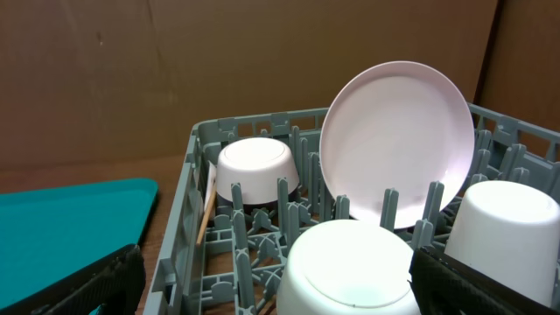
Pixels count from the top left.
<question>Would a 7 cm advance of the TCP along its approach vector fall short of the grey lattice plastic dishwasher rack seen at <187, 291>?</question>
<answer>Yes</answer>
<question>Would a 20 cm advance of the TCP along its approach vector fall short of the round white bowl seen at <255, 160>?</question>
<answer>Yes</answer>
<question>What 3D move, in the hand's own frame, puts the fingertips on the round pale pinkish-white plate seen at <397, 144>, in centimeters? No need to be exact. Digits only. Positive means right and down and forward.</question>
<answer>14, 5, 23</answer>
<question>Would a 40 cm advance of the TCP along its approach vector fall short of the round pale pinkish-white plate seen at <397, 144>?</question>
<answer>No</answer>
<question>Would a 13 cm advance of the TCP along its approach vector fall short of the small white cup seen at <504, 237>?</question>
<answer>No</answer>
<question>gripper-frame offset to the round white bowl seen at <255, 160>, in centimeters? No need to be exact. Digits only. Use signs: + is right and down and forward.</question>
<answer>-3, 8, 25</answer>
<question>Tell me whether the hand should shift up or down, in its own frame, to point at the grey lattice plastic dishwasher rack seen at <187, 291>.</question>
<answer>down</answer>
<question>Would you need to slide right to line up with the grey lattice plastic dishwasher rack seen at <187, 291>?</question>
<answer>No</answer>
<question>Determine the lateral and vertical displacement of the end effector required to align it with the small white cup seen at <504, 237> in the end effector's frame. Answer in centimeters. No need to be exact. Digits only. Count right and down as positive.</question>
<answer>16, 7</answer>
